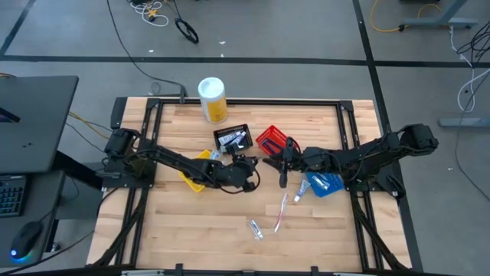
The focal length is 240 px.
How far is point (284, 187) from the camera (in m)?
0.84
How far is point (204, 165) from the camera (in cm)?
76.0
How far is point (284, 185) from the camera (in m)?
0.82
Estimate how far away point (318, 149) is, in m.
0.76
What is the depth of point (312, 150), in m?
0.76
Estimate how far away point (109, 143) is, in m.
0.67
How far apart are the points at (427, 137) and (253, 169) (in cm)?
50.5
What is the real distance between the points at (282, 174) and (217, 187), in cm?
22.2
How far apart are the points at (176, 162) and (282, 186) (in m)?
0.36
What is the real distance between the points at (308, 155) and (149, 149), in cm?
46.9
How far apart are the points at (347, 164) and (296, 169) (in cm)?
16.5
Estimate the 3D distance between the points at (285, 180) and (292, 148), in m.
0.11
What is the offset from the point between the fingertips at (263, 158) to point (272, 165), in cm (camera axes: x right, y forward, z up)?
3.2, -1.3, -2.4
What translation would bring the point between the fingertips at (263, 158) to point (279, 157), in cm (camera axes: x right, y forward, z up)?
5.4, -1.5, 0.4
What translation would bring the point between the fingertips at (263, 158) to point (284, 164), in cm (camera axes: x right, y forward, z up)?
7.0, -3.5, -1.9
